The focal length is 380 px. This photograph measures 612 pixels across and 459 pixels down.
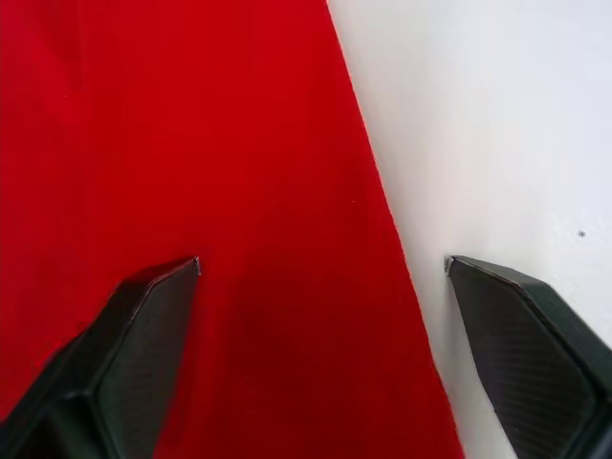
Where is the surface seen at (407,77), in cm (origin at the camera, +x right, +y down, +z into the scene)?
(3.2, -4.7, 11.8)

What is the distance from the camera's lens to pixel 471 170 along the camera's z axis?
0.11 m

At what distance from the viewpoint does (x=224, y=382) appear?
0.274ft

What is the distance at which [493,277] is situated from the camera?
0.257 feet

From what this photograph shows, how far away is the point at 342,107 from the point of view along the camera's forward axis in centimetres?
10.5

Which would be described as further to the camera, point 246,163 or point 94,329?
point 246,163

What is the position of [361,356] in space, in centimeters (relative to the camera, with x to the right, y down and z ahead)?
(1.4, 3.2, 9.2)

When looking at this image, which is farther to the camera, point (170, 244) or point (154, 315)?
point (170, 244)

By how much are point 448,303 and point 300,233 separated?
42mm

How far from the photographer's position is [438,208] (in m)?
0.11

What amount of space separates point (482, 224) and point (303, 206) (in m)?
0.05

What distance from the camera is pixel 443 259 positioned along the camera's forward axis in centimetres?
9.7

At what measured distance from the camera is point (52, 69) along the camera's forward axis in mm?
116

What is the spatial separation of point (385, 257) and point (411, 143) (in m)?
0.04

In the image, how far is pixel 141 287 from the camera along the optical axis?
0.07m

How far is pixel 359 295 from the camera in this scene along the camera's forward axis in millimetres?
95

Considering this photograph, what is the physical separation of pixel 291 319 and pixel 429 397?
0.125 feet

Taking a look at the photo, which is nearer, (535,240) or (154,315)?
(154,315)

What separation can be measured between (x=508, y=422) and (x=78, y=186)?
0.402ft

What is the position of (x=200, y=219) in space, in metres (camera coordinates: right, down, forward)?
(-0.029, -0.002, 0.102)
